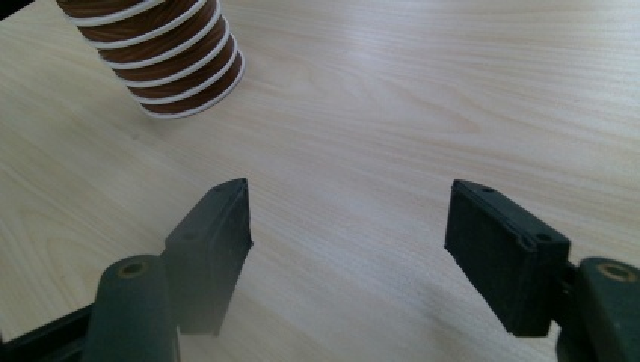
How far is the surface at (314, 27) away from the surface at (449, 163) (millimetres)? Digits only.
168

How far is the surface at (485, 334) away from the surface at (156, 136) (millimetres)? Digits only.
223

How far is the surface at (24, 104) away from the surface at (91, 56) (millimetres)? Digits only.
73

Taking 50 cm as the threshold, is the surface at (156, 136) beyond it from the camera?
No.

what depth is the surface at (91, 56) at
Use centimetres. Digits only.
32.1

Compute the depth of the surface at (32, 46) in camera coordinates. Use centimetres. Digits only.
36.7

